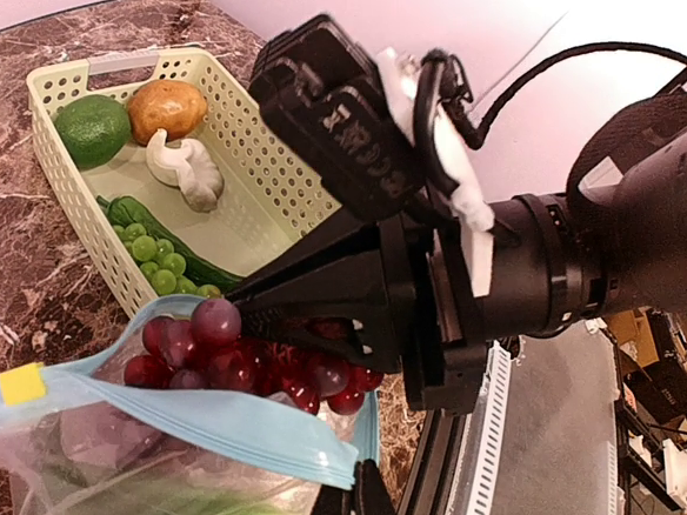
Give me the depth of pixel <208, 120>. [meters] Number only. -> 0.423
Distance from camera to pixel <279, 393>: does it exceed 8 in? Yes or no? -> no
